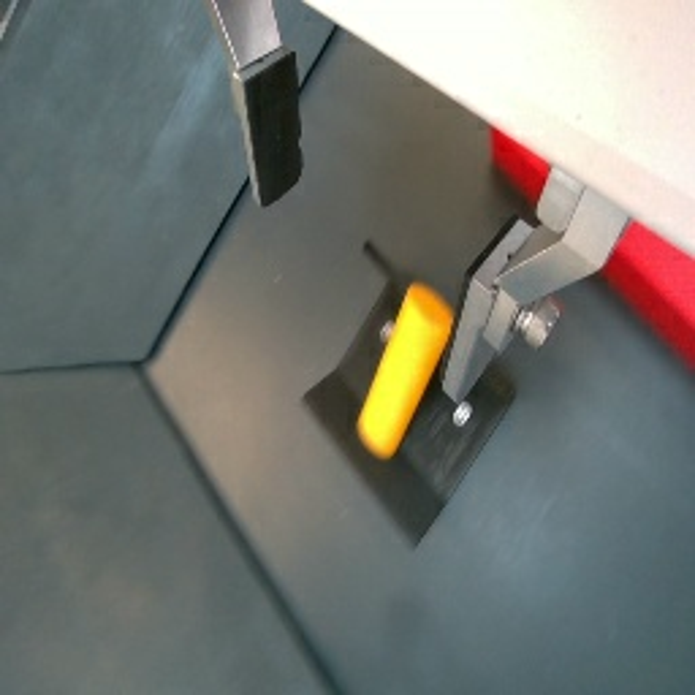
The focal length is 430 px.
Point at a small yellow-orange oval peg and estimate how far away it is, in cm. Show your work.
Location: (419, 337)
Endpoints: (382, 364), (427, 381)
Size in the image = sqrt((427 - 382)^2 + (381 - 364)^2) = 48 px
Physical size: about 3.2 cm
Distance from the camera = focal length * physical size / size in the image = 430 * 3.2 / 48 = 28.7 cm
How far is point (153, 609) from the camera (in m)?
0.339
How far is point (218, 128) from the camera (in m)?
0.398
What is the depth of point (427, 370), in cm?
27.5
